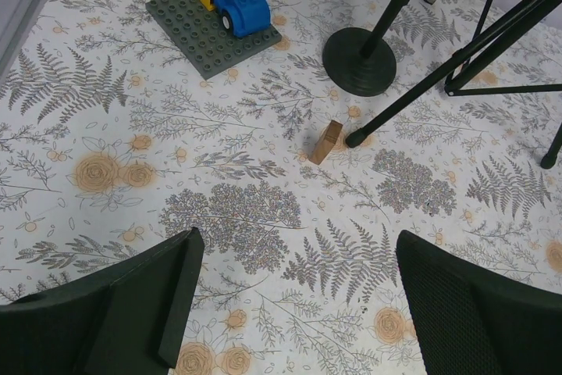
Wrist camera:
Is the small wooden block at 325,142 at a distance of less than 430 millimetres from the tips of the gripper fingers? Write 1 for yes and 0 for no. 1
